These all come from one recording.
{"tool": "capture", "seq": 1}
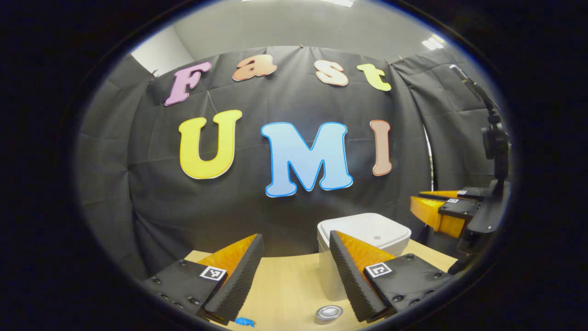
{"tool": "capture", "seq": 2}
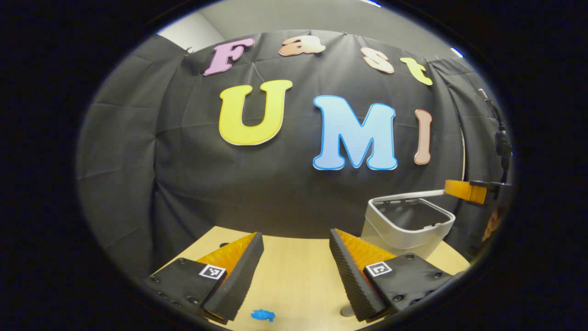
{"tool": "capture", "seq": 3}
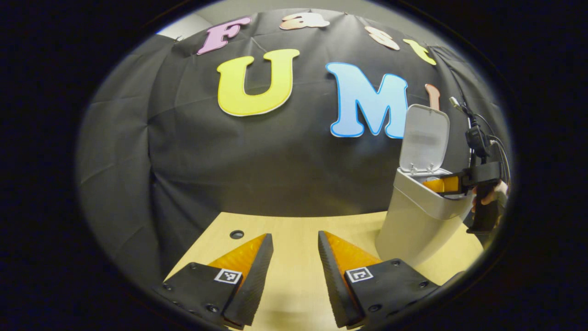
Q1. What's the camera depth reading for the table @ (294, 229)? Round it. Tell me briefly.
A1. About 0.53 m from the camera.

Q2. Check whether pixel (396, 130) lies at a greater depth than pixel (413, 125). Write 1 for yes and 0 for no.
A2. 1

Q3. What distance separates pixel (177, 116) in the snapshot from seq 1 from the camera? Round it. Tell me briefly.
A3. Close to 0.56 m.

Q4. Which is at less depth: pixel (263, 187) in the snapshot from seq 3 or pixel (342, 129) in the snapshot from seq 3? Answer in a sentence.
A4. It's pixel (342, 129) in the snapshot from seq 3.

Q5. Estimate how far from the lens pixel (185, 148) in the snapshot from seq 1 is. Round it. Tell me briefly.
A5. Around 0.56 m.

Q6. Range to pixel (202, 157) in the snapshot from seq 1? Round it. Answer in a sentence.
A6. I'd estimate 0.58 m.

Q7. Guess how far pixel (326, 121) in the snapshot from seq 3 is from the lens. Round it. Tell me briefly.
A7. Somewhere near 0.48 m.

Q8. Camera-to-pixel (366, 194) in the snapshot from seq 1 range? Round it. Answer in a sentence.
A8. It's about 0.67 m away.

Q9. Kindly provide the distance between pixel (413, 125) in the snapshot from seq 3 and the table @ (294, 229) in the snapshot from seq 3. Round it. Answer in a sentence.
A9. I'd say 0.57 m.

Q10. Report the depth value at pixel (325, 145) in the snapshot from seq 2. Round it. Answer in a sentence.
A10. That's 0.56 m.

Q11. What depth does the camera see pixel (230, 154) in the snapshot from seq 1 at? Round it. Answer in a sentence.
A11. Pixel (230, 154) in the snapshot from seq 1 sits about 0.59 m away.

